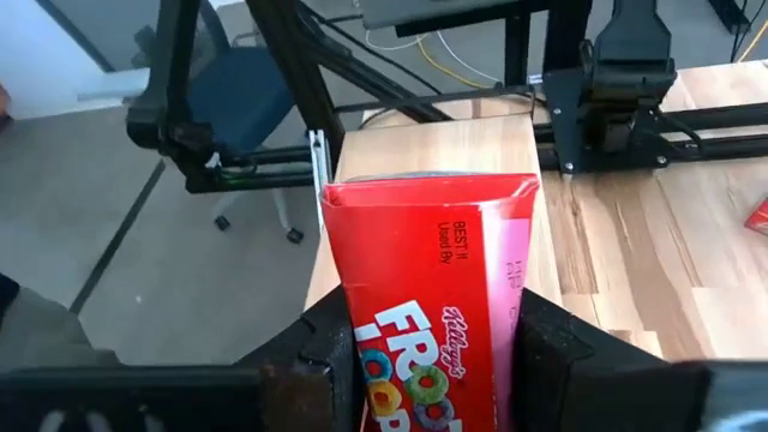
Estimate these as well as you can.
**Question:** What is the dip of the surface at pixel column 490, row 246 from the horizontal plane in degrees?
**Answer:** Approximately 51°

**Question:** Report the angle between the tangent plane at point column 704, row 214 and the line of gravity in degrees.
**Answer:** Approximately 90°

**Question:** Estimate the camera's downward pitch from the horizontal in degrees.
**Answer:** Approximately 52°

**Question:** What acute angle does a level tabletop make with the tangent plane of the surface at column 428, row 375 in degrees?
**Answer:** Approximately 50°

